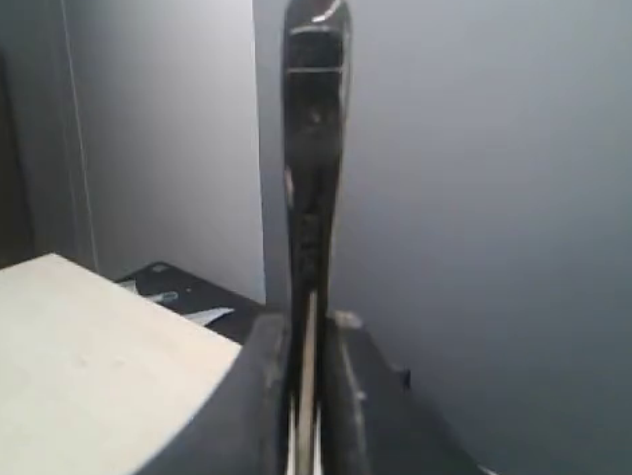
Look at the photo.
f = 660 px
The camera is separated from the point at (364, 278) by 83.9 centimeters.
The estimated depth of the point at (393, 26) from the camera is 68.0 centimeters.
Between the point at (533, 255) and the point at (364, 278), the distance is 23.5 centimeters.
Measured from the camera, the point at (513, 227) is 67.0 centimeters away.
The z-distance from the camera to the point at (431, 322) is 78.4 centimeters.
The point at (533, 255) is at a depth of 66.6 centimeters.
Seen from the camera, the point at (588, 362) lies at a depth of 66.5 centimeters.
